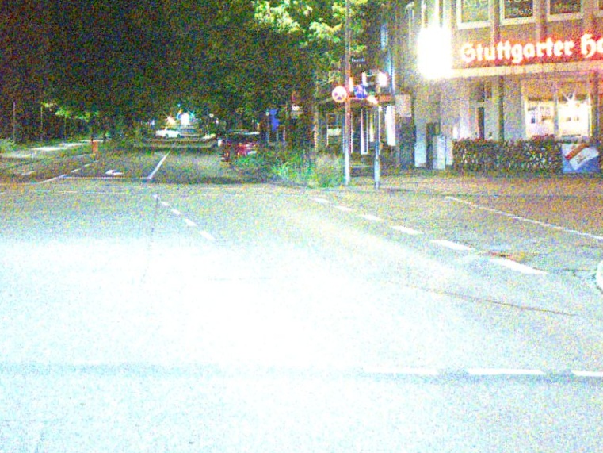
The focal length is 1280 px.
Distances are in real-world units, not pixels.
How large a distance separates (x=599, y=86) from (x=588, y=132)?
2788 millimetres

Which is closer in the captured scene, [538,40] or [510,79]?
[538,40]

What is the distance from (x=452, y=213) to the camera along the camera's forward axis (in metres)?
25.4

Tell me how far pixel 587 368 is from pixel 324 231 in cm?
1199

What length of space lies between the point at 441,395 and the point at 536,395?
560 millimetres

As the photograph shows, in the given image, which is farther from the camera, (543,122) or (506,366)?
(543,122)

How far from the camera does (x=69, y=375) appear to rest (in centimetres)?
791

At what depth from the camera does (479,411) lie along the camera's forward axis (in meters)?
7.46

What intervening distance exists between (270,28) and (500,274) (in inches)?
999

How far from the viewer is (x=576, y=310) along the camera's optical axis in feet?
38.7

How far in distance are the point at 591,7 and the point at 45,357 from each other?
104 feet

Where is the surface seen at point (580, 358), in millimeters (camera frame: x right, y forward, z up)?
(1927, 9268, -866)

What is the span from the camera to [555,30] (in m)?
38.8

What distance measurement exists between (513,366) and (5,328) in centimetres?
380

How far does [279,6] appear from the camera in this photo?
38.6 meters

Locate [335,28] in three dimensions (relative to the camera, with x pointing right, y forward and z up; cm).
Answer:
(105, 3910, 576)

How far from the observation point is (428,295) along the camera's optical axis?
490 inches

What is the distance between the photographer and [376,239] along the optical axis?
1903 cm

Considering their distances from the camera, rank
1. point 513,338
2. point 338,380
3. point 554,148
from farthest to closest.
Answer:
point 554,148
point 513,338
point 338,380

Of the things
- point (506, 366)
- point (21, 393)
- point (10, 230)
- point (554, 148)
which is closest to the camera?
point (21, 393)

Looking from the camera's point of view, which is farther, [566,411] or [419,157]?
[419,157]

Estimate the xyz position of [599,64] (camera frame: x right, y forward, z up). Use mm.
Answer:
(8522, 37637, 4442)

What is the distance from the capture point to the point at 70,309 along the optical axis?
10934 millimetres
